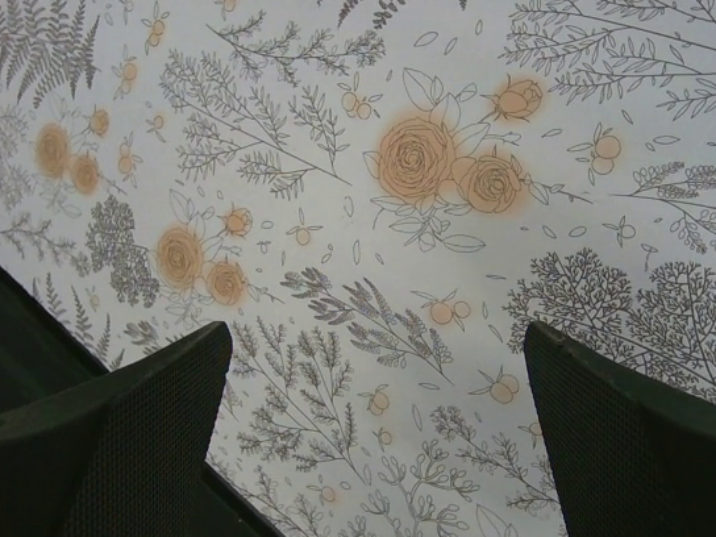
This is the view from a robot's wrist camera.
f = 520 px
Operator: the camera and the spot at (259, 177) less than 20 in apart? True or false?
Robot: true
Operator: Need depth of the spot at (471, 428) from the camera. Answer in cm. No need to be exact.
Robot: 25 cm
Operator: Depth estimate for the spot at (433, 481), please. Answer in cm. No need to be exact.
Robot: 27 cm
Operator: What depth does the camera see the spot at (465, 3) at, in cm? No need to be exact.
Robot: 24 cm
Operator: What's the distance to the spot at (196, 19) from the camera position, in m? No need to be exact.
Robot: 0.31 m
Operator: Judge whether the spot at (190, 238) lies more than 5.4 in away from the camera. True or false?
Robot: true
